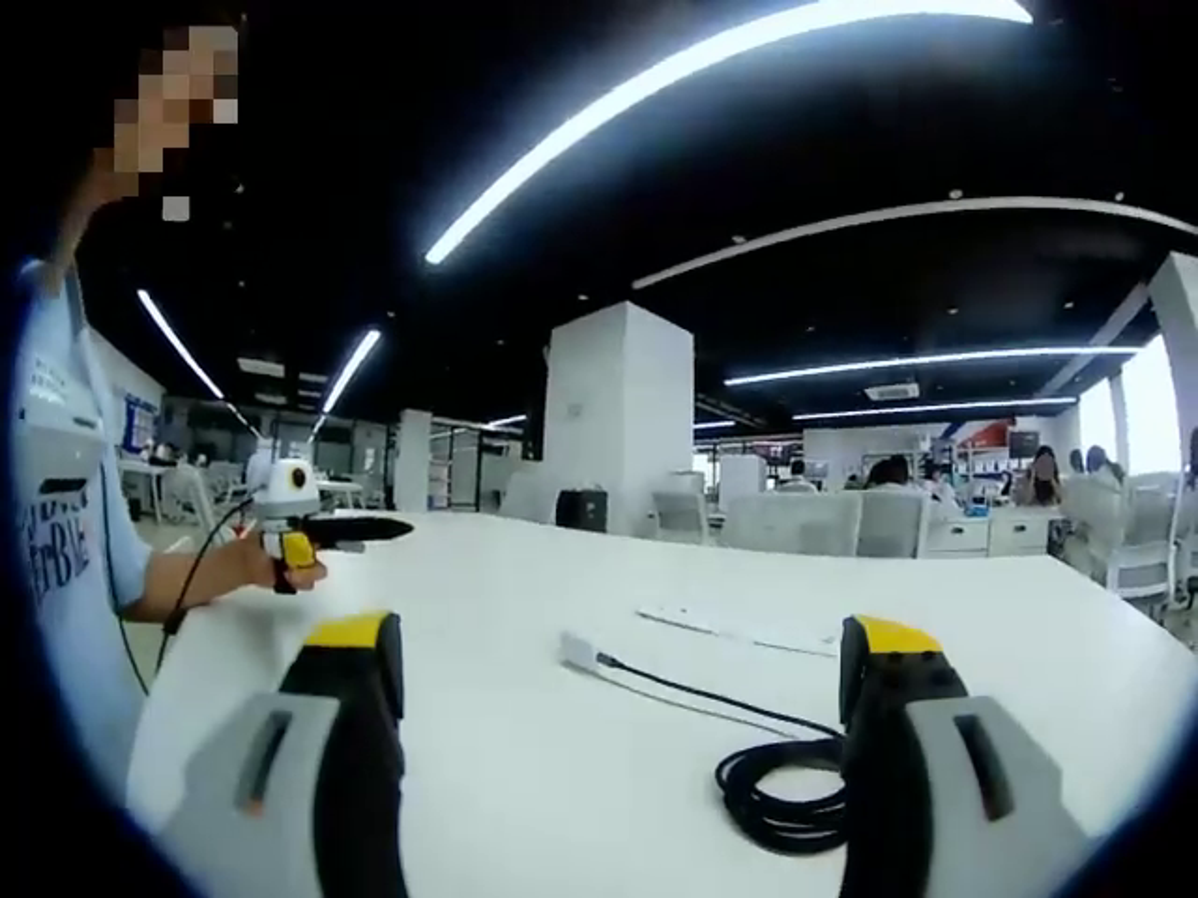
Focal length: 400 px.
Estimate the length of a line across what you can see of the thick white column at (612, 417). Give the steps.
Real span ≈ 138.7 cm
Edge pixels: (545, 415), (691, 421)
Span in the image = √((691 - 545)² + (421 - 415)²) = 146 px
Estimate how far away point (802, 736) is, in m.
0.20
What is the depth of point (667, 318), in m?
4.09
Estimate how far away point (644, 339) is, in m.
3.44
